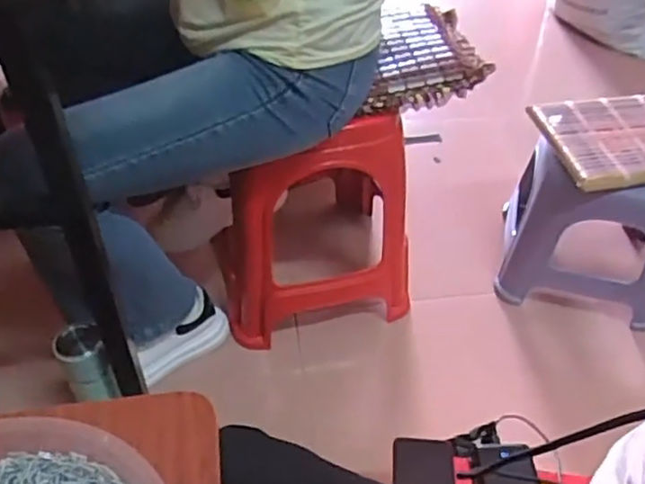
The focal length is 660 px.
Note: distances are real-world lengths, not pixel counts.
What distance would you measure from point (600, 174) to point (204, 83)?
65.3cm

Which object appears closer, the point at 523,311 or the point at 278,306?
the point at 278,306

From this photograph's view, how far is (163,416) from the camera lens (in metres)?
0.495

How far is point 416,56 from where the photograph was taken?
104.7 cm

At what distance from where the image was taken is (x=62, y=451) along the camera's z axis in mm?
471

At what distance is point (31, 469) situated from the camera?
46.4 centimetres

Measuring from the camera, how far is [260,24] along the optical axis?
827mm

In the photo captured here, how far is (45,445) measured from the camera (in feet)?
1.544

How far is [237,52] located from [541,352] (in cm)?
78.9

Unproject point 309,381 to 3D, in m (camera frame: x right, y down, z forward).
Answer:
(-0.023, 0.246, 1.170)

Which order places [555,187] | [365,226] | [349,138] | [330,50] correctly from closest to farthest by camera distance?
[330,50], [349,138], [555,187], [365,226]

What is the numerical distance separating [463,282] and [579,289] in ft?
1.737

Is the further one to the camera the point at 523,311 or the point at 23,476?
the point at 523,311

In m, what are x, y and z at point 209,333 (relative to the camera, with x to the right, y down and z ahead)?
(-0.198, 0.160, 1.169)

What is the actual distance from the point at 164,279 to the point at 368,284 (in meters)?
0.350

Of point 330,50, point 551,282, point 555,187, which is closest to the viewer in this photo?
point 330,50

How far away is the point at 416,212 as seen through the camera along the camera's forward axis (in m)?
1.669

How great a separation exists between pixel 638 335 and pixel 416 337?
0.429 meters

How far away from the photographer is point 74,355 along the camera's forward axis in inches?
35.79

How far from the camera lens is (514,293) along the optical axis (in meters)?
1.288

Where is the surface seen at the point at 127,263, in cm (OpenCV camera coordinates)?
(-27.5, 3.0, 94.7)

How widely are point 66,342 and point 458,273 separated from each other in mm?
1108

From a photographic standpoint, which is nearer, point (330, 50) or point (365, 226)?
point (330, 50)
